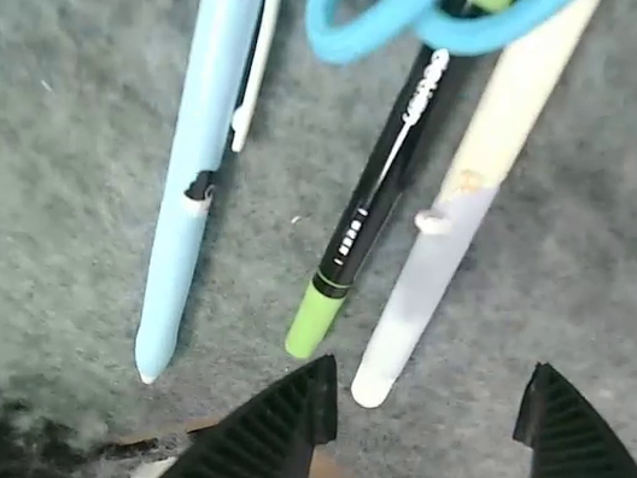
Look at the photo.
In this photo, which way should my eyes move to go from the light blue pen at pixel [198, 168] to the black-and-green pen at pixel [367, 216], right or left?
right
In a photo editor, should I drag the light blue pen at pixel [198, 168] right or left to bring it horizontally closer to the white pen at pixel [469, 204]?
right
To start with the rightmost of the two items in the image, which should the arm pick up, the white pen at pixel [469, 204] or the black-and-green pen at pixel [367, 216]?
the white pen
